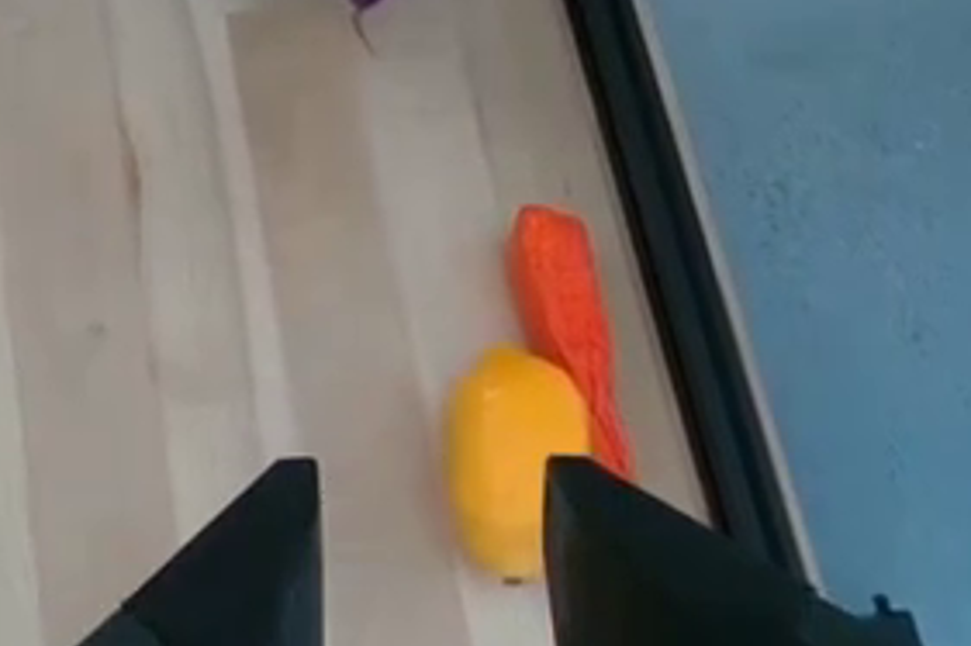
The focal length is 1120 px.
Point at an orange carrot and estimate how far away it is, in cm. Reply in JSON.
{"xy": [551, 253], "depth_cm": 40.5}
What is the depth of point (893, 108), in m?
1.521
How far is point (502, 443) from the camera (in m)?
0.370
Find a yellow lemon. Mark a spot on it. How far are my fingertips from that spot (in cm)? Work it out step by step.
Where the fingertips would meet: pixel (436, 514), depth: about 10.9 cm
Yellow lemon: pixel (520, 419), depth: about 37.2 cm
Forward = object depth - fingertip depth = 37.2 - 10.9 = 26.3 cm
Right of the fingertips: about 5.3 cm
Down from the fingertips: about 1.3 cm
Straight-line distance = sqrt(forward^2 + right^2 + down^2) = sqrt(26.3^2 + 5.3^2 + 1.3^2) = 26.9 cm
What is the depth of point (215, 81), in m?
0.441
